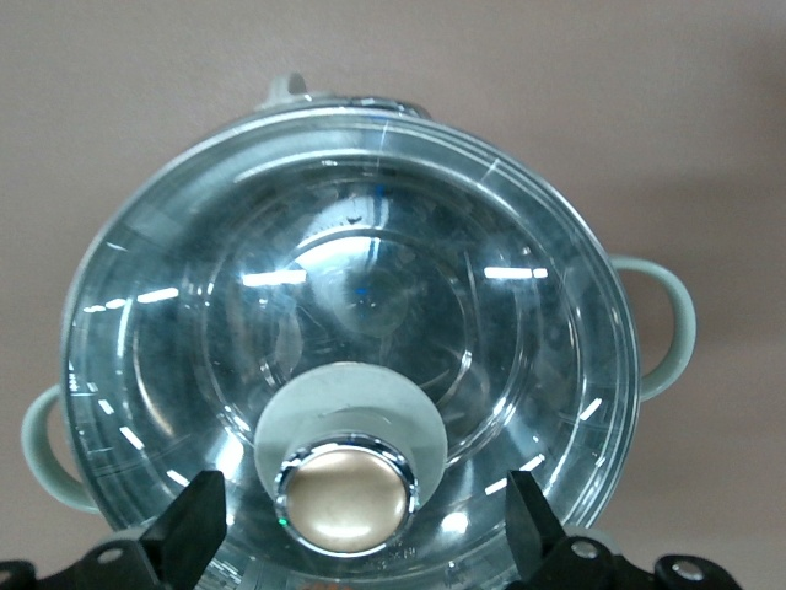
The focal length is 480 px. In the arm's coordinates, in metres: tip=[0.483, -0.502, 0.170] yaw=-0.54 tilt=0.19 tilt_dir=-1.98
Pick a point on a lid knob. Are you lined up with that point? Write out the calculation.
Lid knob: pixel (344, 494)
Spot straight below the gripper: (366, 480)
Gap right in the picture ≈ -0.006 m
Gap up in the picture ≈ 0.008 m (measured parallel to the ground, though from here the point appears below the landing spot)
Picture right, in the arm's axes = (cos(yaw), sin(yaw)) = (cos(-0.54), sin(-0.54)) = (0.858, -0.514)
Picture up, in the arm's axes = (-sin(yaw), cos(yaw)) = (0.514, 0.858)
Move = gap right × picture right + gap up × picture up = -0.006 × (0.858, -0.514) + 0.008 × (0.514, 0.858) = (-0.001, 0.010) m
New position = tip + move = (0.483, -0.502) + (-0.001, 0.010) = (0.482, -0.492) m
Length of the move = √((-0.001)² + 0.010²) = 0.010 m
Lined up (within 0.02 m)? 0.010 < 0.02, so yes
